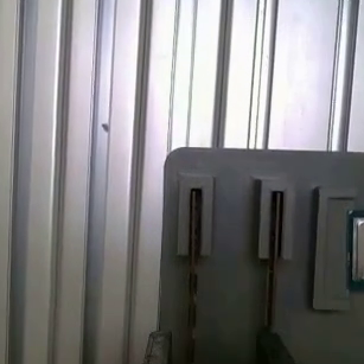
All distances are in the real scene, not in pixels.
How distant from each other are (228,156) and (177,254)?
53 millimetres

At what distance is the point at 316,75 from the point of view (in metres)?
0.234

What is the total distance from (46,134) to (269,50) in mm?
119

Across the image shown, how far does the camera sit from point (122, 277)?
0.238 m

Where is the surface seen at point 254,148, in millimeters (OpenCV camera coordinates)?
(36, -16, 235)

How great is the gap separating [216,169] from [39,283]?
109mm

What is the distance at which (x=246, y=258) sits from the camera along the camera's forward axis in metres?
0.226

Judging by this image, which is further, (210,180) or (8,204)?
(8,204)

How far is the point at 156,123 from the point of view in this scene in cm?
23.8

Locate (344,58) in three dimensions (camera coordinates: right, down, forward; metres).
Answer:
(0.079, -0.060, 0.234)

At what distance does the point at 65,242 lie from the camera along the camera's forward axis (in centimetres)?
24.0

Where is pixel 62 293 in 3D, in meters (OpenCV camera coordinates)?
(-0.062, 0.058, 0.240)

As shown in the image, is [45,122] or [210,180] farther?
[45,122]

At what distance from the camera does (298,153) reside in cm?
22.7

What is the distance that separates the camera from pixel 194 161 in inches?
8.97

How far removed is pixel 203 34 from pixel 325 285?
135mm

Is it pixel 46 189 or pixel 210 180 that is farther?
pixel 46 189

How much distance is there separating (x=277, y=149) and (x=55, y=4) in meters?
0.133

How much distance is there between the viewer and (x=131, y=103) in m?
0.238

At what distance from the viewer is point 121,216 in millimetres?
238
